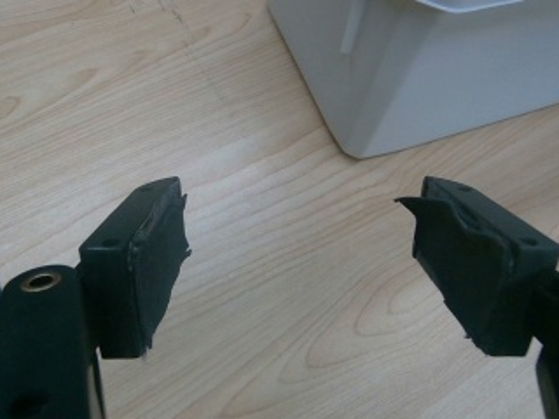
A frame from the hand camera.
Operator: What's the additional depth of the spot at pixel (261, 269) compared with the spot at pixel (476, 16)?
Robot: Looks like 7.2 cm.
Operator: Range to the spot at pixel (400, 402)?
Robot: It's 18.6 cm away.
Operator: What's the camera depth reading for the spot at pixel (357, 42)?
Robot: The spot at pixel (357, 42) sits about 17.5 cm away.
Operator: 6 cm: is the spot at pixel (142, 206) farther than that from the camera? Reply YES or NO.
Robot: YES
